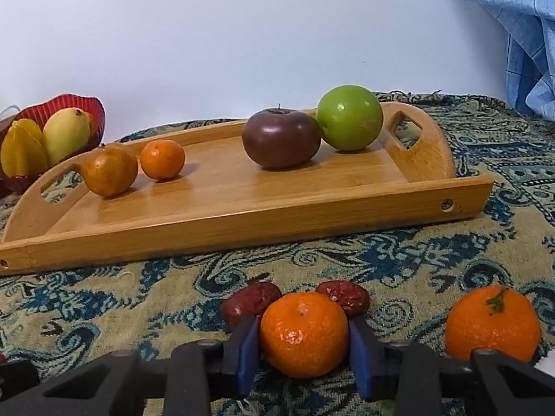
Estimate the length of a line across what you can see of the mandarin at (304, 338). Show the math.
True size ≈ 3.1 cm
Endpoints: (302, 292), (306, 379)
Apparent size = √((306 - 302)² + (379 - 292)²) = 87 px
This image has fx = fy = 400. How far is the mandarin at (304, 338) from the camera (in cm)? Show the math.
Distance from the camera = focal length × true size / apparent size = 400 × 3.1 / 87 = 14.3 cm
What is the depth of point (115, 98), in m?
0.704
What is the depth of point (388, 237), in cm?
23.3
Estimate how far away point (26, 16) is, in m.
0.597
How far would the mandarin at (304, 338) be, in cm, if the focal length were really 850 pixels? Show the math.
Distance from the camera = focal length × true size / apparent size = 850 × 3.1 / 87 = 30.3 cm
